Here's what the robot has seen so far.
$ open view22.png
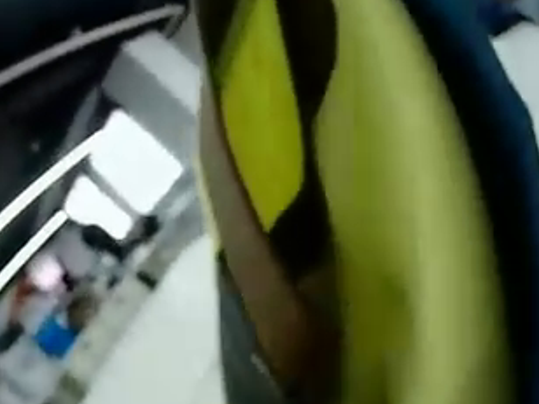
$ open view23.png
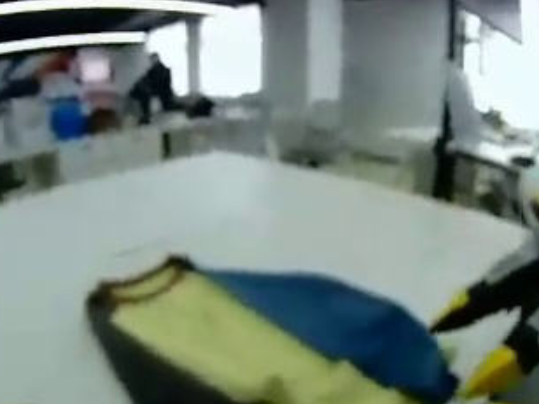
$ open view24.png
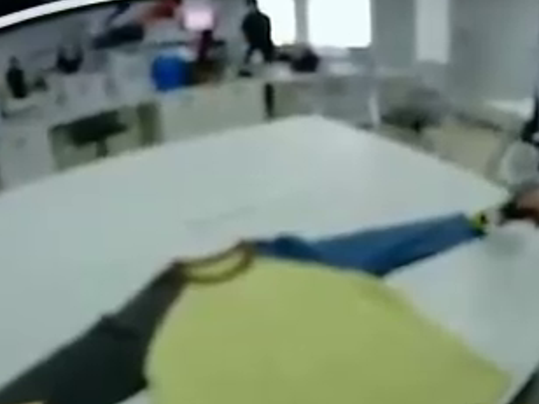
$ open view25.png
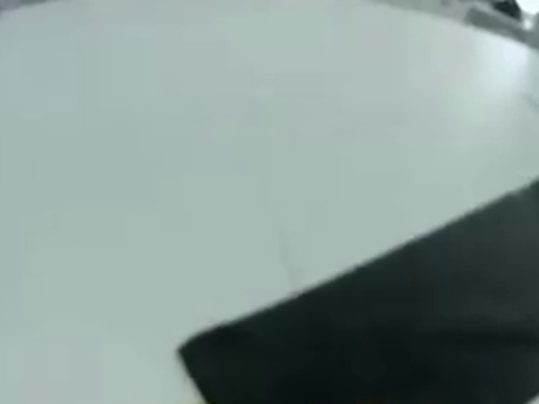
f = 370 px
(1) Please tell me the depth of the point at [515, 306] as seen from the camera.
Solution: It's 0.5 ft away.
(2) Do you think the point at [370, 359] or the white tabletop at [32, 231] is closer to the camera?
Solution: Looks like the point at [370, 359].
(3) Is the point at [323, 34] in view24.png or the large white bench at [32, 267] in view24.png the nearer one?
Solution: The nearer one is the large white bench at [32, 267] in view24.png.
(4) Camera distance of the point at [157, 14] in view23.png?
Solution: Roughly 21.5 ft from the viewpoint.
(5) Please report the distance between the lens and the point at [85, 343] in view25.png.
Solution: It's roughly 0.4 ft from the lens.
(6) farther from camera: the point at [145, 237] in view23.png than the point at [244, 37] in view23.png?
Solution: nope
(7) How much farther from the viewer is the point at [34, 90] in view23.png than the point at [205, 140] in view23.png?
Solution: 8.5 ft more distance.
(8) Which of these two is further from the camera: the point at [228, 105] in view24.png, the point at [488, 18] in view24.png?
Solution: My answer is the point at [488, 18] in view24.png.
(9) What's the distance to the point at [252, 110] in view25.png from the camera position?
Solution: Depth: 0.9 ft.
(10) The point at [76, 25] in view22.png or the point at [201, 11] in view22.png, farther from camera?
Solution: The point at [76, 25] in view22.png, it's more distant.
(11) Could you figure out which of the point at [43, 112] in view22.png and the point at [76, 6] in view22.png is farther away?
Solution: Probably the point at [43, 112] in view22.png.
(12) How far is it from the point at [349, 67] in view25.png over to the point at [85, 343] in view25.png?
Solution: My estimate is 1.2 ft.
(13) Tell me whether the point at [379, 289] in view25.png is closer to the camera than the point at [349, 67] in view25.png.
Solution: yep
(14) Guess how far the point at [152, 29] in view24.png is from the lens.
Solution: Somewhere near 19.0 ft.
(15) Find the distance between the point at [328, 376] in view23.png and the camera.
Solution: Looks like 1.1 ft.
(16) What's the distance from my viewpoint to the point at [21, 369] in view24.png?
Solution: Approximately 1.2 ft.
